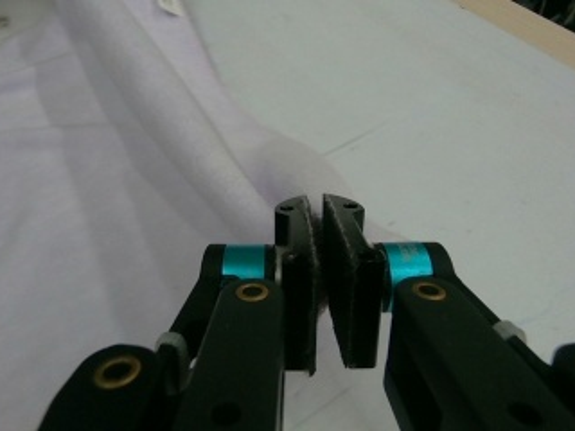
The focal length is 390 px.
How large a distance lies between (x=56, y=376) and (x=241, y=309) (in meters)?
0.151

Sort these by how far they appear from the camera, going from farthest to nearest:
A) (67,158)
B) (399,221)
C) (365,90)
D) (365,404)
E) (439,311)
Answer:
(365,90)
(67,158)
(399,221)
(365,404)
(439,311)

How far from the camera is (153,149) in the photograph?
0.794 feet

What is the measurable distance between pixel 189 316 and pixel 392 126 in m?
0.210

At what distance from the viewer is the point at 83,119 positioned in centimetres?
25.9

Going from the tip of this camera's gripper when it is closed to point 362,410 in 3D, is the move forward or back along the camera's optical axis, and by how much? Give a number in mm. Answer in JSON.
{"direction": "forward", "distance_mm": 49}

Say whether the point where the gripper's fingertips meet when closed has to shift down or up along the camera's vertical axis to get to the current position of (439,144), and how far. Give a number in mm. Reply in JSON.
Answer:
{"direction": "up", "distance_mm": 50}

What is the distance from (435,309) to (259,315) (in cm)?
2.9

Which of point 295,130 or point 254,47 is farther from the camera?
point 254,47

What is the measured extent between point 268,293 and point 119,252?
158mm

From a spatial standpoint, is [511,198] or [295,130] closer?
[511,198]

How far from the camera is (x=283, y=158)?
0.233 meters

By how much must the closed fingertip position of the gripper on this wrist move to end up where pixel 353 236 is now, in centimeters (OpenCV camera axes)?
(1.0, -0.2, -2.3)

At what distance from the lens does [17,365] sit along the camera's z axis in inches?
6.72

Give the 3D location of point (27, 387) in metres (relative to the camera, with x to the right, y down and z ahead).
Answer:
(-0.114, 0.075, 0.166)

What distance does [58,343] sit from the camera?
0.176m

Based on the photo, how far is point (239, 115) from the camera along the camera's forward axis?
10.03 inches

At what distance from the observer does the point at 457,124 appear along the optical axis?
25.0 cm

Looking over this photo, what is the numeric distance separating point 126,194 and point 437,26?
0.268 metres

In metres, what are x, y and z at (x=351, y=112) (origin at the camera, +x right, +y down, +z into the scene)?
(0.042, -0.068, 0.257)

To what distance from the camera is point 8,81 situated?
28.4 centimetres

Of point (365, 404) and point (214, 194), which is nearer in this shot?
point (365, 404)

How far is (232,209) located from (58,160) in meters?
0.126

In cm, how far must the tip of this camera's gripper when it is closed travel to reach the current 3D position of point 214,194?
10.2

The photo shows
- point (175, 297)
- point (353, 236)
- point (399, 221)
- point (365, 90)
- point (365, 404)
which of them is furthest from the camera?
point (365, 90)

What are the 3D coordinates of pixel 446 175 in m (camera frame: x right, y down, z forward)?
(0.092, -0.023, 0.228)

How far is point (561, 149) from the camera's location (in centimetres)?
23.8
